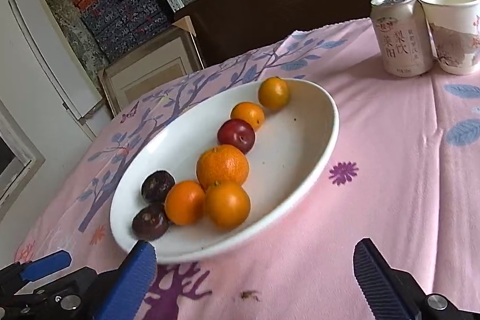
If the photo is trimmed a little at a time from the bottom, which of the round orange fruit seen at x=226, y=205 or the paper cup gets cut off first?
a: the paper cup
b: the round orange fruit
b
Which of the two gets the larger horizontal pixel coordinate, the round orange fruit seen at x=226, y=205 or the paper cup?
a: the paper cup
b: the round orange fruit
a
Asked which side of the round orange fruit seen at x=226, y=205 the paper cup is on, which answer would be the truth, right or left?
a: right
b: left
a
